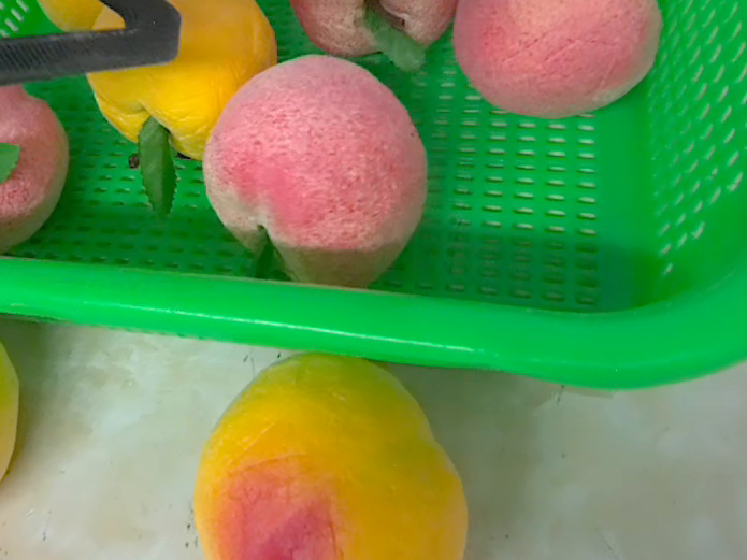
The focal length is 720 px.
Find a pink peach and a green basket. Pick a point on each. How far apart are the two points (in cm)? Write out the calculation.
Pink peach: pixel (318, 163), depth ≈ 23.5 cm
Green basket: pixel (634, 240), depth ≈ 26.9 cm
Difference across the image ≈ 12.0 cm
Depth difference = 26.9 - 23.5 = 3.4 cm
Straight-line distance = sqrt(difference across the image^2 + depth difference^2) = sqrt(12.0^2 + 3.4^2) = 12.5 cm
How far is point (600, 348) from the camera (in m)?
0.160
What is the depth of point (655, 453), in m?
0.234
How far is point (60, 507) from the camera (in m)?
0.268
